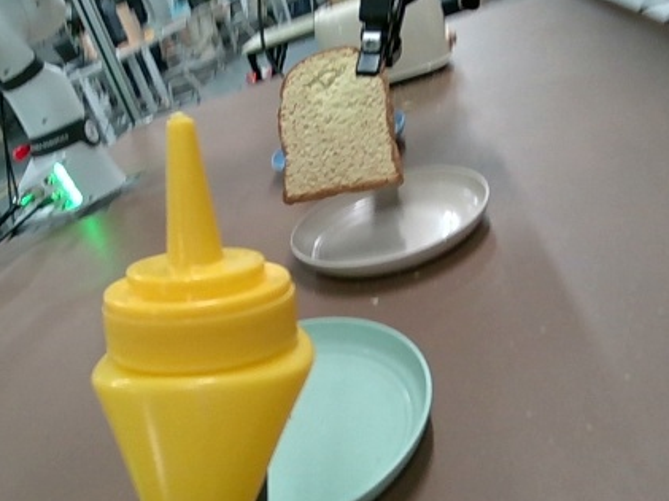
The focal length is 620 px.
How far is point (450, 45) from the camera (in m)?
1.143
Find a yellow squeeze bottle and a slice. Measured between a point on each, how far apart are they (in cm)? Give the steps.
Yellow squeeze bottle: pixel (201, 372), depth ~ 10.2 cm
Slice: pixel (336, 116), depth ~ 57.1 cm
Difference across the image ~ 18.1 cm
Depth difference = 57.1 - 10.2 = 46.9 cm
Distance = sqrt(difference across the image**2 + depth difference**2) = sqrt(18.1**2 + 46.9**2) = 50.3 cm
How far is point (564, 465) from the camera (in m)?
0.318
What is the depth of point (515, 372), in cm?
39.0
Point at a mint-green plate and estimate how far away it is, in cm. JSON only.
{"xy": [359, 415], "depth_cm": 39.6}
